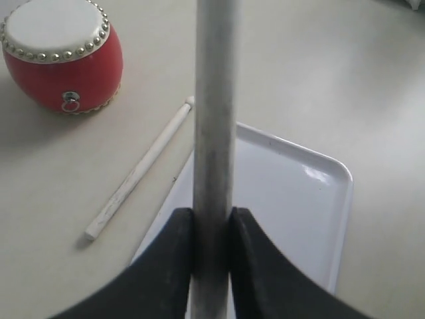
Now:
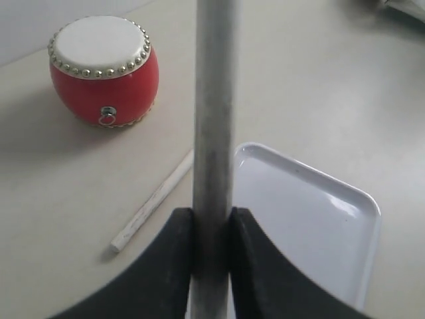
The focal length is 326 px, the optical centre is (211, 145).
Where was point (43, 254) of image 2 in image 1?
[14, 249]
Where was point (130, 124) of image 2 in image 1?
[96, 109]
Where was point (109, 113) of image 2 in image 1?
[72, 99]
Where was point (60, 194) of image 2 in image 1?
[28, 186]
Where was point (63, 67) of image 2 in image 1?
[16, 52]
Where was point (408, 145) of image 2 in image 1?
[376, 111]
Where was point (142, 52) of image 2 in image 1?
[100, 32]
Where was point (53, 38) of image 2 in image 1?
[4, 23]
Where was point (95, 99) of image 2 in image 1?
[55, 84]
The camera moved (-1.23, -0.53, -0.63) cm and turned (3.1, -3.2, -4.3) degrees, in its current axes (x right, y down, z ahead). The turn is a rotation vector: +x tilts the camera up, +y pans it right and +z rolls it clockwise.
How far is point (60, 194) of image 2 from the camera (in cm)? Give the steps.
In image 1: (28, 186)
Lens distortion: small
Without the rotation = (28, 186) rotated by (-3.1, 3.2, 4.3) degrees = (47, 190)
Disparity in x = 47 - 60 = -13 px
Pixels from centre = 47 - 211 = -164 px
Depth = (focal length × move right - pixels from centre × move ahead) / disparity = (326 × (-1.23) - (-164) × (-0.63)) / (-13) = (-400.98 - 103.32) / (-13) = -504.3 / (-13) = 38.8 cm
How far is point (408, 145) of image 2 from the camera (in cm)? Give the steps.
In image 1: (376, 111)
Lens distortion: small
Without the rotation = (376, 111) rotated by (-3.1, 3.2, 4.3) degrees = (400, 141)
Disparity in x = 400 - 408 = -8 px, too small to triangulate
Depth by eye ≈ 48.0 cm
